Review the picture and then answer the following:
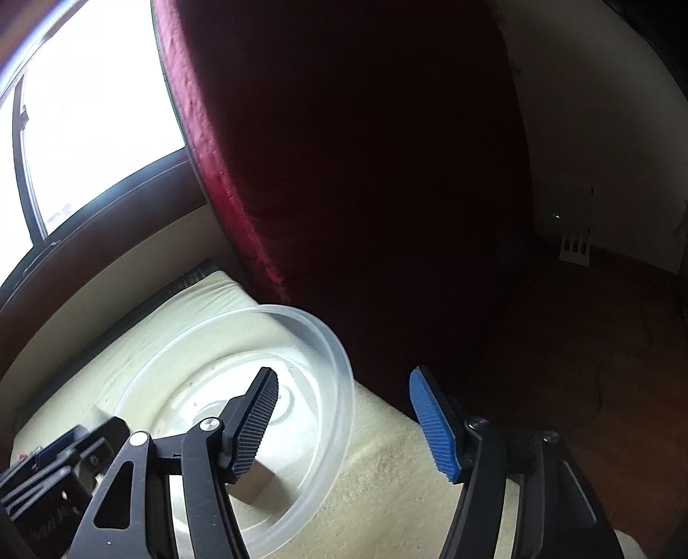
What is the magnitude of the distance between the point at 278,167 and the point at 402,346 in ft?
1.504

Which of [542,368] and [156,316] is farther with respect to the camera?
[542,368]

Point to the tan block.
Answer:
[255, 483]

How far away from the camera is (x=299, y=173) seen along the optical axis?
0.341 metres

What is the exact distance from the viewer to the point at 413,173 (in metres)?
0.476

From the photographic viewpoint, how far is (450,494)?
10.2 centimetres

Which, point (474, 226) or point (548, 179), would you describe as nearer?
point (474, 226)

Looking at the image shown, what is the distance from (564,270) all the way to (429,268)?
1199mm

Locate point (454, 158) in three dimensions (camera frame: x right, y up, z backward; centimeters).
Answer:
(28.0, 36.7, -56.7)

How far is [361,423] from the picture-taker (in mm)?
155

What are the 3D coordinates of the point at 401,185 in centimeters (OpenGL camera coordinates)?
(10.6, 22.1, -46.0)

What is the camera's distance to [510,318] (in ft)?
3.308

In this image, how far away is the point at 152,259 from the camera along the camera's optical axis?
44.8 cm

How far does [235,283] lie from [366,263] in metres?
0.223

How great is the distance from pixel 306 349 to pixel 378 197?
31.9cm

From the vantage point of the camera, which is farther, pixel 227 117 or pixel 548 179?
pixel 548 179

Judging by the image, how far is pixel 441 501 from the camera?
10.0 cm

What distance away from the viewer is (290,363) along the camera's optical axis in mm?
213
